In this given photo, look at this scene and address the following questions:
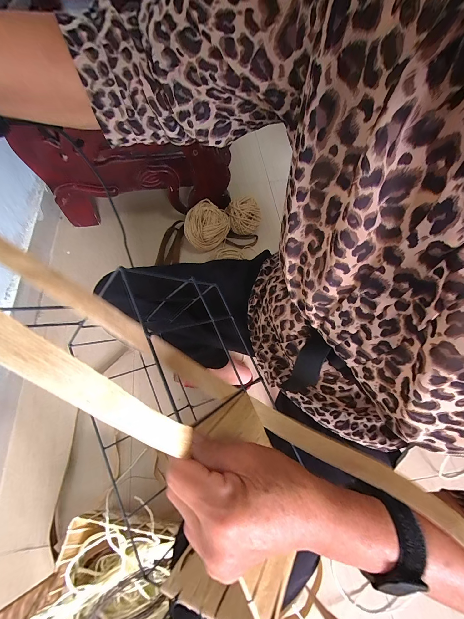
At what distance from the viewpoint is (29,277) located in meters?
0.218

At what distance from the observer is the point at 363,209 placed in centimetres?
14.8

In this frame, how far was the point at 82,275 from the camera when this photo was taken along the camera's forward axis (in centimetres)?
96.5

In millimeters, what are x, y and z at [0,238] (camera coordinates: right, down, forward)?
(-203, -62, 216)

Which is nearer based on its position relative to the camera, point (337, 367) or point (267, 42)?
point (267, 42)

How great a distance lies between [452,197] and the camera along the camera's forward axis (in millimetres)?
122

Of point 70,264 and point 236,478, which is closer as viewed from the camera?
point 236,478

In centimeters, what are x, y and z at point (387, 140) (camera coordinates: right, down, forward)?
(7.9, -8.6, 12.6)

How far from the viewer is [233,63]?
0.184 meters

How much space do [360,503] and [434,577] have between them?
59 mm

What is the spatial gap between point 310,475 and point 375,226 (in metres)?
0.183

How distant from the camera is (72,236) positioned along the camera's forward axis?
1046 mm

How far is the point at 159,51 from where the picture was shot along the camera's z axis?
211 millimetres

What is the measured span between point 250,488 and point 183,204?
1044 mm

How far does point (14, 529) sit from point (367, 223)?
1.006m

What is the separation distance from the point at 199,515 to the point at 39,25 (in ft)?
1.255

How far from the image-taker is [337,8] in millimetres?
135

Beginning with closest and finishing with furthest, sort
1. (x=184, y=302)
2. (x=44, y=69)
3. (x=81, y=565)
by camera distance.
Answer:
(x=44, y=69)
(x=184, y=302)
(x=81, y=565)

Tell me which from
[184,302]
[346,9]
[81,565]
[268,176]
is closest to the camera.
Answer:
[346,9]

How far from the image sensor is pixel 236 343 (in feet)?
1.563

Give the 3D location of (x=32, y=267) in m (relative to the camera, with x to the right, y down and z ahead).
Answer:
(-0.181, -0.038, 0.222)

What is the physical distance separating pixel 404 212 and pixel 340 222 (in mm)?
35

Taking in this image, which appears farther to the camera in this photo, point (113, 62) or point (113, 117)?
point (113, 117)
